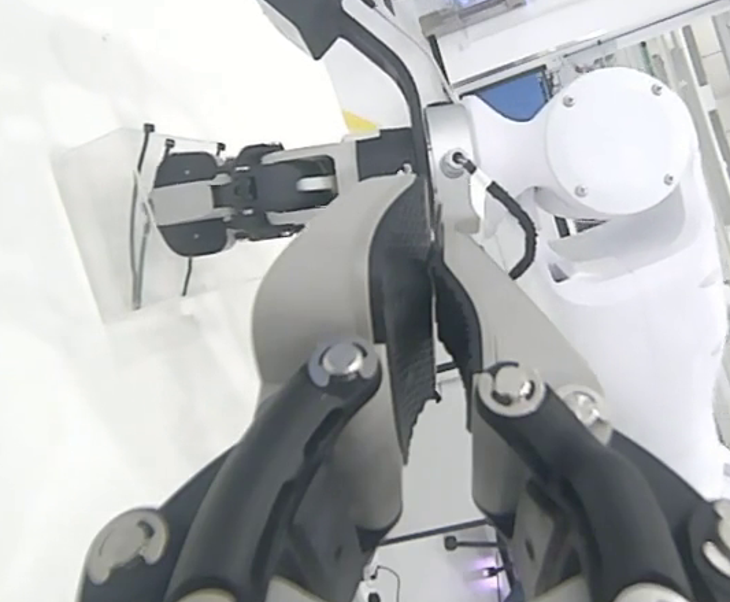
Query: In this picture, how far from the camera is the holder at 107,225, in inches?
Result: about 13.9in
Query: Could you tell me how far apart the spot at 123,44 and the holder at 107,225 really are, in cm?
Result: about 13.4cm
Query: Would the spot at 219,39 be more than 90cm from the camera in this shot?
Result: nope
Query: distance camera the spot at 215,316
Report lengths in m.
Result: about 0.430m
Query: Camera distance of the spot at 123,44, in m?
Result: about 0.400m
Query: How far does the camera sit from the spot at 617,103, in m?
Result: about 0.282m
